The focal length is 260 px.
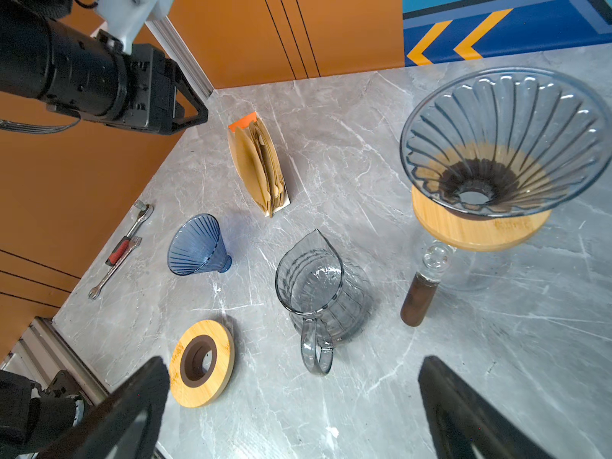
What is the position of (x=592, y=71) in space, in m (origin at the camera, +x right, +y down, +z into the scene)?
(0.399, -0.207, 0.370)

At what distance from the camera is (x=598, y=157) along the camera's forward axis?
0.145m

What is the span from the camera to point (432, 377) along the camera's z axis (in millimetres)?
92

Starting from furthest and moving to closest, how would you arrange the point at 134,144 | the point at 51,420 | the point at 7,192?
the point at 134,144
the point at 7,192
the point at 51,420

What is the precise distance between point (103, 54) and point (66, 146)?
0.532m

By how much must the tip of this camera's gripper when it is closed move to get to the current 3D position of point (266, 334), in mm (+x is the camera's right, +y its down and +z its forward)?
(-51, 89, 266)

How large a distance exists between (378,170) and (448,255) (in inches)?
9.01

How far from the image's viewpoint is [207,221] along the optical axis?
0.408m

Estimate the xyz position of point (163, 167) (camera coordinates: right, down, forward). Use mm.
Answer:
(-387, -158, 681)

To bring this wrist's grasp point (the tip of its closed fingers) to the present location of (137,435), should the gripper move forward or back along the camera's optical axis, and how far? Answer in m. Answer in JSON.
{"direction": "back", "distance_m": 0.017}

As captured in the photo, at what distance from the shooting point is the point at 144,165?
0.705 metres

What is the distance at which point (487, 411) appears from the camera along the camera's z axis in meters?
0.071

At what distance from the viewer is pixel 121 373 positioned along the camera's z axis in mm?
419

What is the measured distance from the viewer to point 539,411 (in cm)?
23.9

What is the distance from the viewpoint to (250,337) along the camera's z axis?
1.205 feet

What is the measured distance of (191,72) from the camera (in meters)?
0.768

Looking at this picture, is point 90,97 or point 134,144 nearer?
point 90,97

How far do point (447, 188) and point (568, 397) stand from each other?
20.0cm

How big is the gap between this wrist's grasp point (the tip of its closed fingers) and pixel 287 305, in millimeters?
171

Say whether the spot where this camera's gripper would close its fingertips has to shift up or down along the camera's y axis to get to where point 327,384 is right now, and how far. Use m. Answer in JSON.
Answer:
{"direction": "down", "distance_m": 0.121}

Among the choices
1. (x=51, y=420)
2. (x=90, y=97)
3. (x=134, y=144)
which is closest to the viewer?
(x=90, y=97)

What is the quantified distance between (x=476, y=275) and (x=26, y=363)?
0.824 metres

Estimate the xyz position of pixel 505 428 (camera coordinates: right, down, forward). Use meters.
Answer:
(0.048, 0.045, 0.066)

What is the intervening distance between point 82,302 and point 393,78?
2.572ft

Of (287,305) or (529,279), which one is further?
(529,279)

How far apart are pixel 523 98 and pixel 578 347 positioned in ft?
0.723

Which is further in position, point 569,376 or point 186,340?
point 186,340
